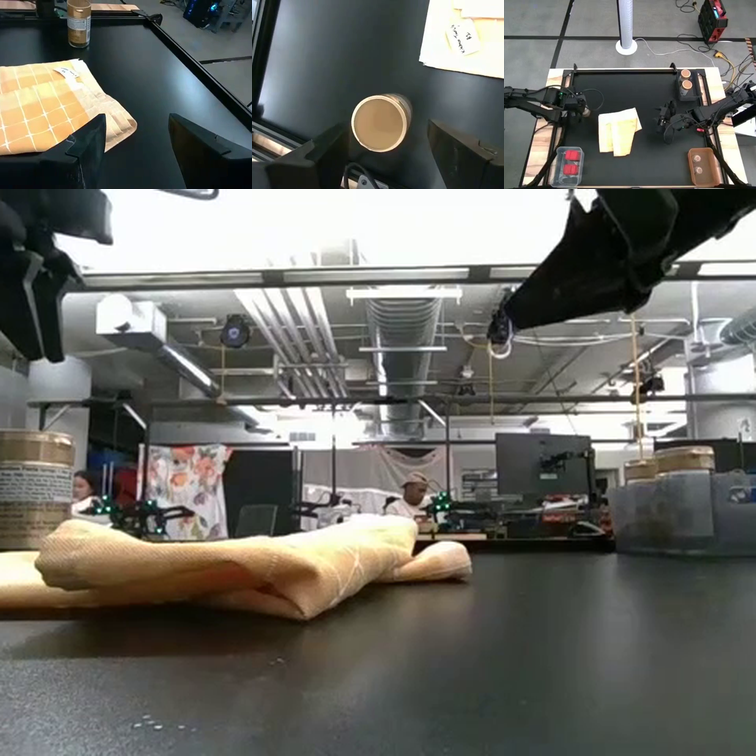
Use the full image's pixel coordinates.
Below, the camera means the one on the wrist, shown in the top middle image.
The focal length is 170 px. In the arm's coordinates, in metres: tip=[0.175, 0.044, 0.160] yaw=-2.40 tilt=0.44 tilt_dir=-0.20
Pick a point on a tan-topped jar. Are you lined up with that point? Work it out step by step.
Tan-topped jar: at (380, 122)
Spot straight below the gripper: (401, 115)
Error right in the picture ≈ -0.022 m
Error up in the picture ≈ -0.007 m
Picture right, in the arm's axes = (cos(yaw), sin(yaw)) = (cos(-2.40), sin(-2.40)) = (-0.737, -0.675)
Picture up, in the arm's axes = (-sin(yaw), cos(yaw)) = (0.675, -0.737)
Move = error right * picture right + error up * picture up = -0.022 * (-0.737, -0.675) + (-0.007) * (0.675, -0.737) = (0.011, 0.020) m
Target = tip + move = (0.175, 0.044) + (0.011, 0.020) = (0.186, 0.064) m
Length of the move = sqrt(0.011^2 + 0.020^2) = 0.023 m
Lined up (within 0.02 m)? 0.023 >= 0.02, so no
